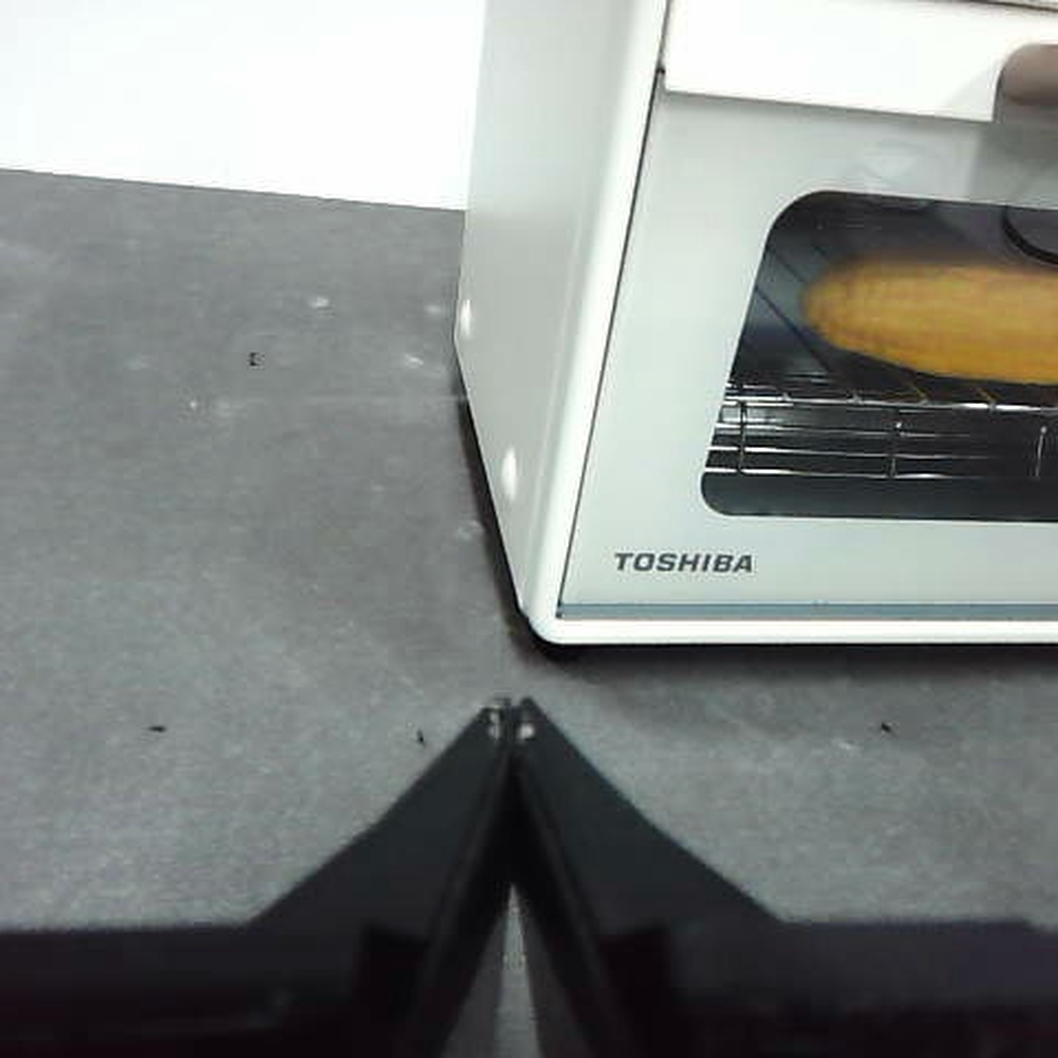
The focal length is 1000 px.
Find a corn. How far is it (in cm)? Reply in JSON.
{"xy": [966, 320], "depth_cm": 25.4}
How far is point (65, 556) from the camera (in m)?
0.332
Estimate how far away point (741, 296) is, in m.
0.236
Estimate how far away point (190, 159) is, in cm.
66.8
